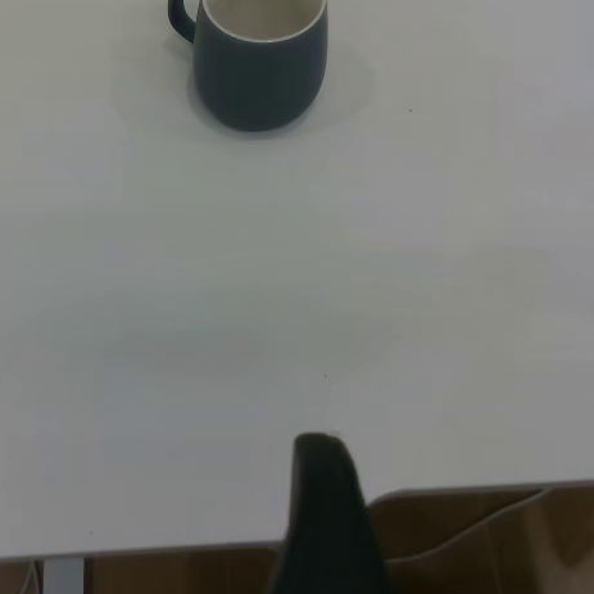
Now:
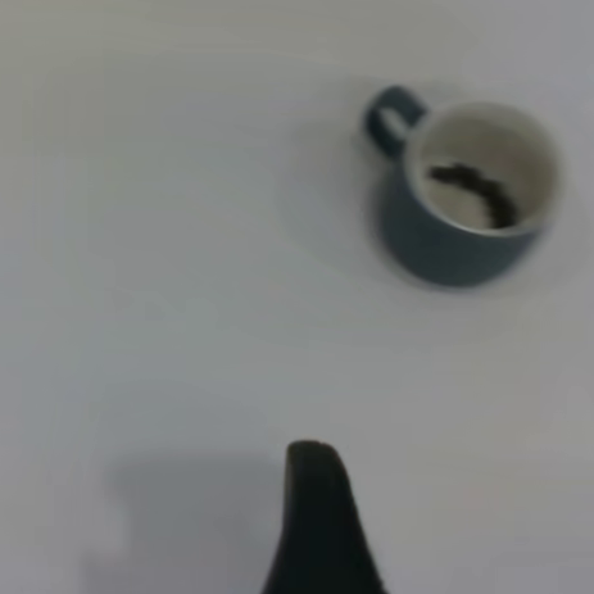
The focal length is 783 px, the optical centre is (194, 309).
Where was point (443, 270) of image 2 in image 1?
[251, 108]
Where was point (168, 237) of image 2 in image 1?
[14, 148]
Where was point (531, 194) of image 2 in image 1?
[300, 24]
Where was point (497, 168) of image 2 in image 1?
[271, 19]
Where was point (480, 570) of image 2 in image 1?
[346, 340]
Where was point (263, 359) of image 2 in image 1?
[121, 223]
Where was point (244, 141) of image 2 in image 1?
[65, 63]
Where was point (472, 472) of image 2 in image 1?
[319, 267]
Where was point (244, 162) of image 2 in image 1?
[69, 78]
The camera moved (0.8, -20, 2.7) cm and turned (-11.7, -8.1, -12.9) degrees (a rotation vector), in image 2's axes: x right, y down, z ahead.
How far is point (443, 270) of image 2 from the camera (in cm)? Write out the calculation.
In image 1: (251, 108)
Lens distortion: small
Corrected for the turn = (251, 108) rotated by (11.7, 8.1, 12.9) degrees = (440, -48)
Parallax in y = -48 - 270 = -318 px
Pixels from centre = -48 - 309 = -357 px
Depth = (focal length · move down - pixels from centre · move ahead) / parallax = (783 · (-20) - (-357) · 2.7) / (-318) = (-15660 - (-963.9)) / (-318) = -14696.1 / (-318) = 46.2 cm
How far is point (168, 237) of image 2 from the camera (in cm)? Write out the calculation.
In image 1: (14, 148)
Lens distortion: small
Corrected for the turn = (14, 148) rotated by (11.7, 8.1, 12.9) degrees = (179, -49)
Parallax in y = -49 - 237 = -286 px
Pixels from centre = -49 - 309 = -358 px
Depth = (focal length · move down - pixels from centre · move ahead) / parallax = (783 · (-20) - (-358) · 2.7) / (-286) = (-15660 - (-966.6)) / (-286) = -14693.4 / (-286) = 51.4 cm
